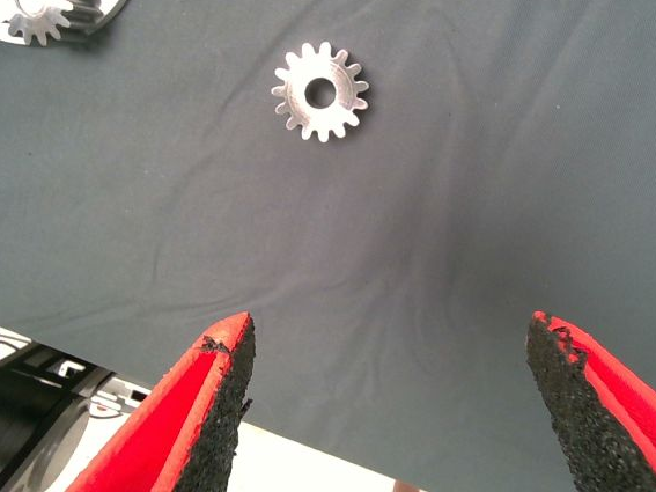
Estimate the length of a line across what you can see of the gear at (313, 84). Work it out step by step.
True size ≈ 4.8 cm
Endpoints: (288, 54), (345, 123)
Apparent size = √((345 - 288)² + (123 - 54)²) = 89 px
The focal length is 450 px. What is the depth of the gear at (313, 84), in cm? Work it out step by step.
Depth = focal length × true size / apparent size = 450 × 4.8 / 89 = 24.3 cm
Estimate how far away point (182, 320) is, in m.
0.303
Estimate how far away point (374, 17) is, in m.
0.239
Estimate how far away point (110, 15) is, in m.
0.242
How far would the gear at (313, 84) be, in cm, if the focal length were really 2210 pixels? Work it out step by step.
Depth = focal length × true size / apparent size = 2210 × 4.8 / 89 = 119.2 cm
